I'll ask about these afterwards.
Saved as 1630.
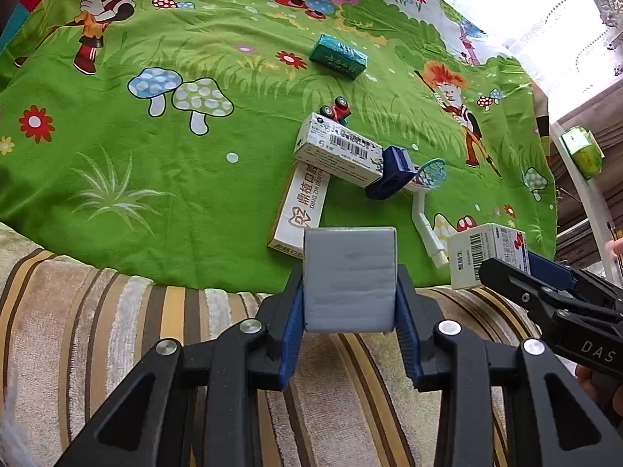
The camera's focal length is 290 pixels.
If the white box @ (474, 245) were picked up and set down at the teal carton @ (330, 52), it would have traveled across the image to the left.
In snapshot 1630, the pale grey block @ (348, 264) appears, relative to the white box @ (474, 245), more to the left.
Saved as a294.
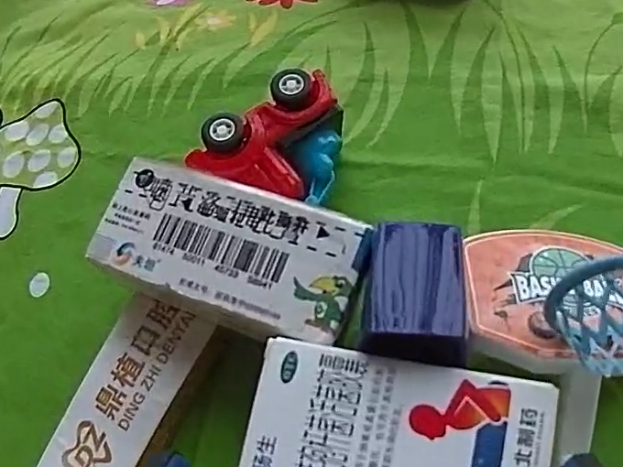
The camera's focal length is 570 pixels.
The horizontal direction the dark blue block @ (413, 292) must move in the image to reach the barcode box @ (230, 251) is left.
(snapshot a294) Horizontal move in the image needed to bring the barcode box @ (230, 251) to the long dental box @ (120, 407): left.
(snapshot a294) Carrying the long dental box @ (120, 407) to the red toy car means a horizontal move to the right in the frame.
